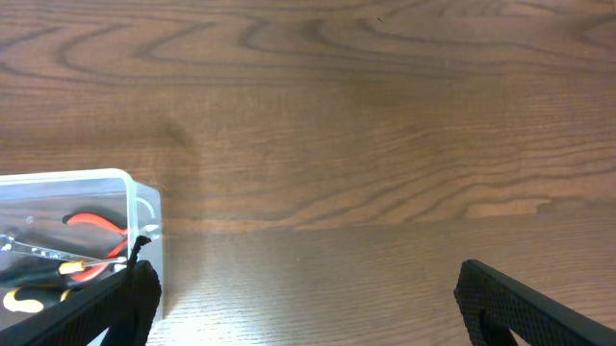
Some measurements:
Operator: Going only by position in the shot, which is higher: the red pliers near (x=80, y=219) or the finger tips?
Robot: the red pliers near (x=80, y=219)
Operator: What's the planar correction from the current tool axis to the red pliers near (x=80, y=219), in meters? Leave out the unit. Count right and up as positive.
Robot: (-0.270, -0.135)
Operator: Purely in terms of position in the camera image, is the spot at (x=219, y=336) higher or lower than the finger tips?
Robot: lower
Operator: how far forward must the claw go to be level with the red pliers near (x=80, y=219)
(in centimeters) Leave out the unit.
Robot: 23.9
